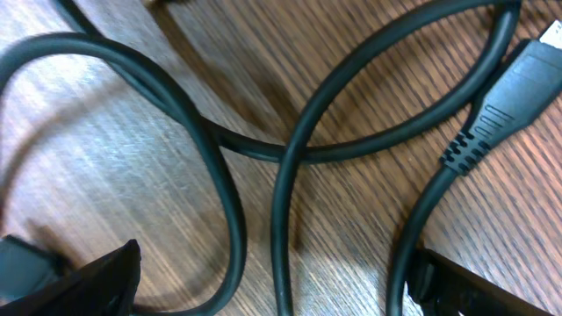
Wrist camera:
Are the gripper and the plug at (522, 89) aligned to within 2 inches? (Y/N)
N
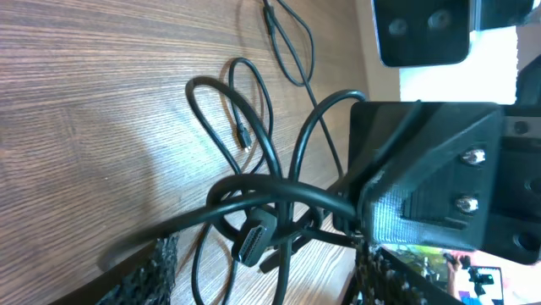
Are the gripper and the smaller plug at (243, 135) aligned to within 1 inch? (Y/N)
N
